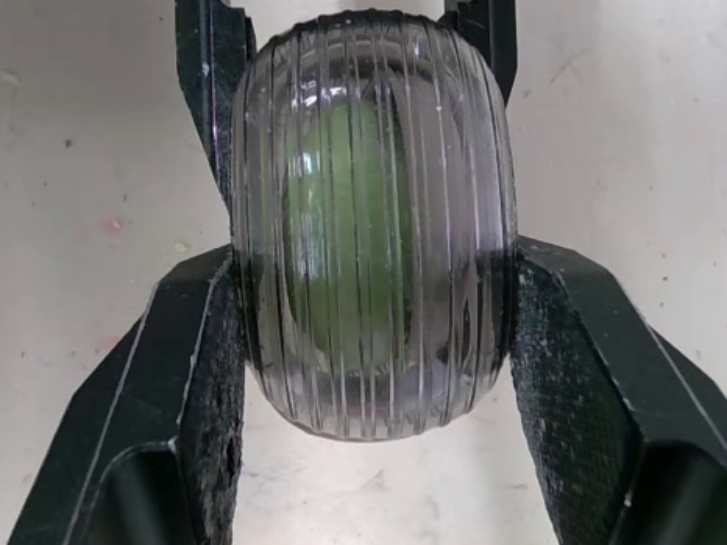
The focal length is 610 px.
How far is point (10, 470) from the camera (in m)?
0.185
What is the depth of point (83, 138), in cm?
18.8
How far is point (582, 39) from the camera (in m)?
0.199
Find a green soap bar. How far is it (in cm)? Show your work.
Location: (348, 224)
Edge pixels: (344, 104), (350, 372)
Size in the image = √((350 − 344)² + (372 − 104)²) = 268 px
True size ≈ 3.8 cm
Depth = focal length × true size / size in the image = 610 × 3.8 / 268 = 8.6 cm
